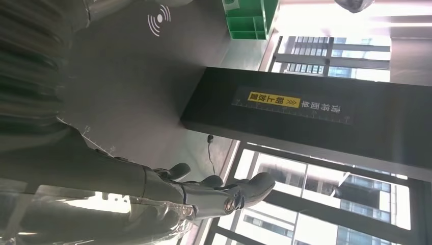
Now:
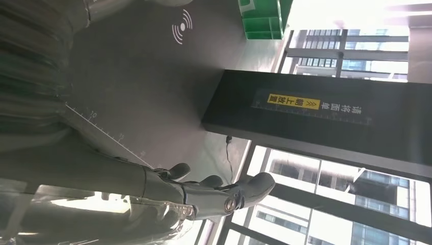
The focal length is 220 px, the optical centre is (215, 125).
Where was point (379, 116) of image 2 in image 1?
[358, 115]
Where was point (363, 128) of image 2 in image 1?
[343, 127]
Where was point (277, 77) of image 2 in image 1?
[259, 75]
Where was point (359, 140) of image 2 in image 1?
[339, 139]
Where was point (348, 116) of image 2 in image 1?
[327, 114]
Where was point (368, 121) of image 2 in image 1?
[347, 120]
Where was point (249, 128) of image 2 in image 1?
[231, 126]
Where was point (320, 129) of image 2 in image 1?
[300, 128]
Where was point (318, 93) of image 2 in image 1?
[300, 92]
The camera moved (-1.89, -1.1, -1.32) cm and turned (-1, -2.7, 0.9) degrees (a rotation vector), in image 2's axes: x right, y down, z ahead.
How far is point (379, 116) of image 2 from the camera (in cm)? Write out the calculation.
In image 1: (358, 115)
Lens distortion: small
Without the rotation = (358, 115) rotated by (1, 2.7, -0.9) degrees = (373, 108)
Disparity in y = 108 − 116 = -8 px, too small to triangulate
Depth by eye ≈ 34.4 cm
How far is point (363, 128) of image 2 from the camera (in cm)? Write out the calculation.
In image 1: (343, 127)
Lens distortion: small
Without the rotation = (343, 127) rotated by (1, 2.7, -0.9) degrees = (357, 121)
Disparity in y = 121 − 128 = -7 px, too small to triangulate
Depth by eye ≈ 34.2 cm
